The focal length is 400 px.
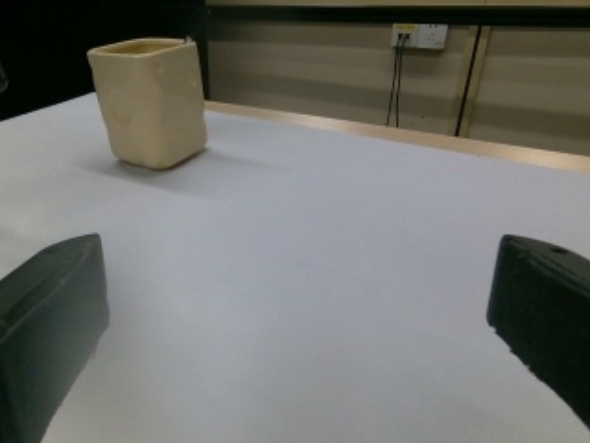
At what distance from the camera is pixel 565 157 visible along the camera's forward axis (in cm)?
45.5

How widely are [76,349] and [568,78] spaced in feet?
5.09

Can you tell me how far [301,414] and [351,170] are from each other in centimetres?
24.7

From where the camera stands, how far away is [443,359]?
200 mm

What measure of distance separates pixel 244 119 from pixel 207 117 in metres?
0.05

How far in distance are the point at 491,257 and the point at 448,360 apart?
0.317ft

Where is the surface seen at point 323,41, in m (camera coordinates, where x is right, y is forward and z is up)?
(0.103, 1.491, 0.665)

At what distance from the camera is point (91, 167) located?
1.291 ft

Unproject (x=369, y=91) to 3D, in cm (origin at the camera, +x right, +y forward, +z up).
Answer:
(27.3, 150.9, 48.1)

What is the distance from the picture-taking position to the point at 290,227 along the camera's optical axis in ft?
0.97

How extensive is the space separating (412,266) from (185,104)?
0.827ft

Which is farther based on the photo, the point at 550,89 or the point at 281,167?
the point at 550,89

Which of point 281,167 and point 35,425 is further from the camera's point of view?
point 281,167

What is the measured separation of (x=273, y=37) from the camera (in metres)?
1.56

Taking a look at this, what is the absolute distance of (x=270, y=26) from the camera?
1.54 m

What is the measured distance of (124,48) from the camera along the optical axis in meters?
0.38

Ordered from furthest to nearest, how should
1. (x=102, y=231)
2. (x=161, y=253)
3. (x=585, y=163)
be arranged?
1. (x=585, y=163)
2. (x=102, y=231)
3. (x=161, y=253)

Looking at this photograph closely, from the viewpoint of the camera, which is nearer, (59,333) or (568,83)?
(59,333)

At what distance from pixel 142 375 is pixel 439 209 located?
24.2cm

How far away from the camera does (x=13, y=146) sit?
0.45 metres

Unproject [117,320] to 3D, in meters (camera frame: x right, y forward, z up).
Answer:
(-0.101, 0.219, -0.056)

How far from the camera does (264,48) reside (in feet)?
5.24

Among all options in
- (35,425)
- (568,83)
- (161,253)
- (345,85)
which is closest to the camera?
(35,425)
